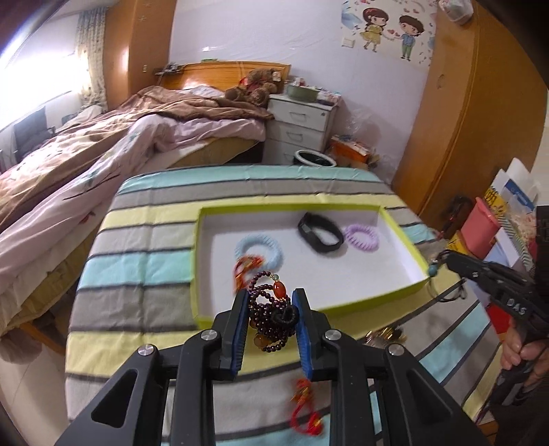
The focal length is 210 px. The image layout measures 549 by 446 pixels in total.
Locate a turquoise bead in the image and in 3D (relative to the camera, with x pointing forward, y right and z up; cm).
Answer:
(432, 270), at (17.0, 16.6, -3.1)

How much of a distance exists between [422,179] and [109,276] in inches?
49.95

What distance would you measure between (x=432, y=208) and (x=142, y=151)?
1253 mm

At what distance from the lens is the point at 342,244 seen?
279 mm

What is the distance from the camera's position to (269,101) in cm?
111.0

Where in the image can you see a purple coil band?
[362, 237]

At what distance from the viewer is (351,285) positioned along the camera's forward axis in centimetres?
23.2

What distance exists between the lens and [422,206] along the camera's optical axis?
85.2cm

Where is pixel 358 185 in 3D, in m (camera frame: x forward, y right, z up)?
(0.424, 0.189, 0.119)

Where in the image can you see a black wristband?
(321, 233)

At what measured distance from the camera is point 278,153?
1.335 m

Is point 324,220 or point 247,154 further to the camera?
point 247,154

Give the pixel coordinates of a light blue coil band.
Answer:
(273, 247)

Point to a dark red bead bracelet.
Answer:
(270,305)

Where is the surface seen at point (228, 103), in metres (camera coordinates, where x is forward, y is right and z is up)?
(1.118, -0.280, 0.870)

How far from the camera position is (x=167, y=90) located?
4.653 feet

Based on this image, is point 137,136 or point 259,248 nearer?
point 259,248

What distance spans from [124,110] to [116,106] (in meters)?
0.543

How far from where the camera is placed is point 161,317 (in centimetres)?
17.1

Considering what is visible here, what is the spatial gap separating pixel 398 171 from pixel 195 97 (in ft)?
5.329

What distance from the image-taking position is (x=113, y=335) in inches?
5.57

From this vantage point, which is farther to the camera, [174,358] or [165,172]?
[165,172]
